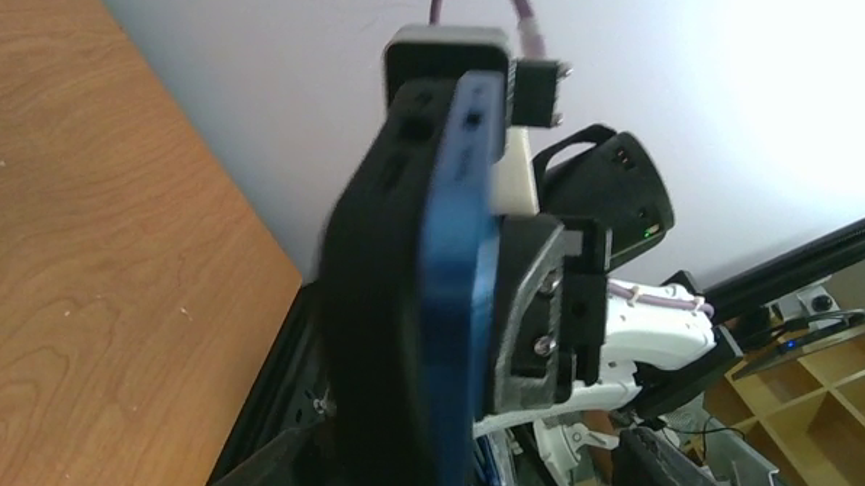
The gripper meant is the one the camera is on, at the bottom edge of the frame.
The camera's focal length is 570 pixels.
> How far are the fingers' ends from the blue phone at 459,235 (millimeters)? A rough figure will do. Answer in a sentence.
The gap from the gripper tips to the blue phone at 459,235 is around 45 mm.
